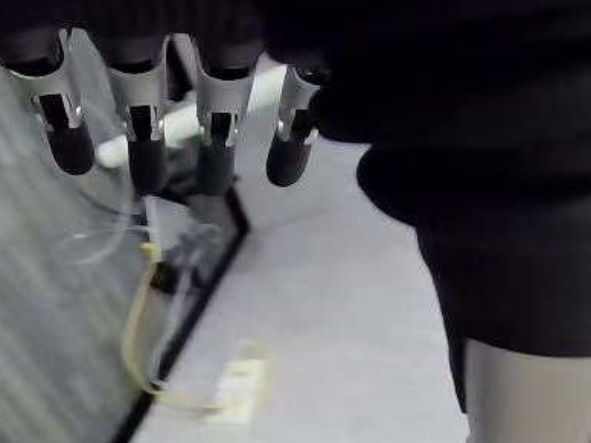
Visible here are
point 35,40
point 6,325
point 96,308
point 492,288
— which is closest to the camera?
point 492,288

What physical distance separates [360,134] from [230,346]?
92.8 centimetres

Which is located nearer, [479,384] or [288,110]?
[479,384]

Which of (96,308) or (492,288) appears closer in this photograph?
(492,288)

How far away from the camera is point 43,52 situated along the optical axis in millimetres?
121

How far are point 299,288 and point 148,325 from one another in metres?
0.347

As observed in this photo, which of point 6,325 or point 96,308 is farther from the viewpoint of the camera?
point 96,308

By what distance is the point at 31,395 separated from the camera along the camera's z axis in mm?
686

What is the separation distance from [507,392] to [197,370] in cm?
91.6

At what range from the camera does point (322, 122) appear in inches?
2.85

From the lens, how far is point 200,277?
110.8 centimetres

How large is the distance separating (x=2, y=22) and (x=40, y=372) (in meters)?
0.793

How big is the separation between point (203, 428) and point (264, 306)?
0.325 metres

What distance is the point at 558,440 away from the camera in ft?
0.238

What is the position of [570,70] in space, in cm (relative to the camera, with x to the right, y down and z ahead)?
(2.6, -1.5, 5.0)

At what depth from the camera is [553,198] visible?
57mm

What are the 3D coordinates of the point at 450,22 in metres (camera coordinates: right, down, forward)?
(0.016, -0.020, 0.051)

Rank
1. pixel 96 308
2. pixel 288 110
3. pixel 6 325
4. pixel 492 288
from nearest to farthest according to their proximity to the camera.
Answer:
pixel 492 288 → pixel 288 110 → pixel 6 325 → pixel 96 308

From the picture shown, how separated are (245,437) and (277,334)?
9.52 inches

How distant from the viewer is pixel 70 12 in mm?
71

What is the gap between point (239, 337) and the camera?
3.165 ft

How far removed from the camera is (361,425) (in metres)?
0.679

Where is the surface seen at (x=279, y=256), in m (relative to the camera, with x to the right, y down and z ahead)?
(-0.044, 0.092, 1.210)
